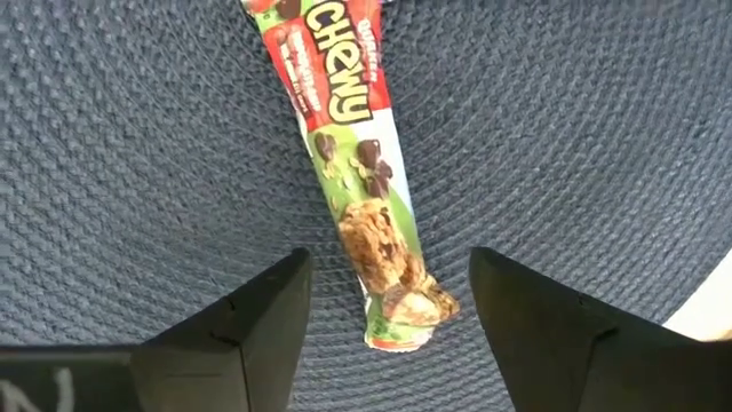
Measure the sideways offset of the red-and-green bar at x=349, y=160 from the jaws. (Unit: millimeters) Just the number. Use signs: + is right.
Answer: -15
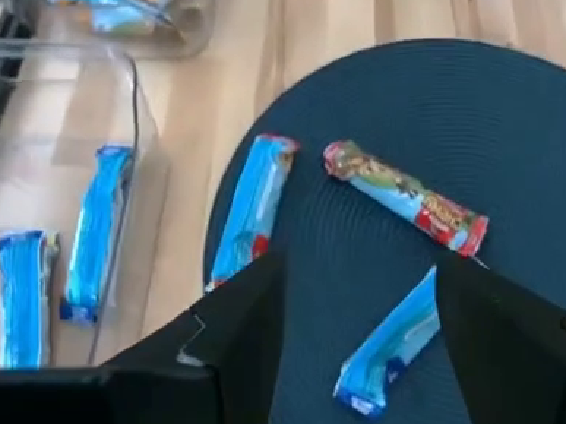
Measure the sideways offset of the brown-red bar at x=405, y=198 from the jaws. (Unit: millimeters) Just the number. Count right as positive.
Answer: 52
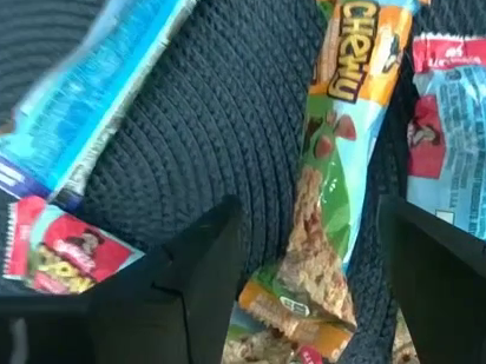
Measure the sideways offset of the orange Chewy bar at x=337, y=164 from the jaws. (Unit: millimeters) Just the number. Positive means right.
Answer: 6
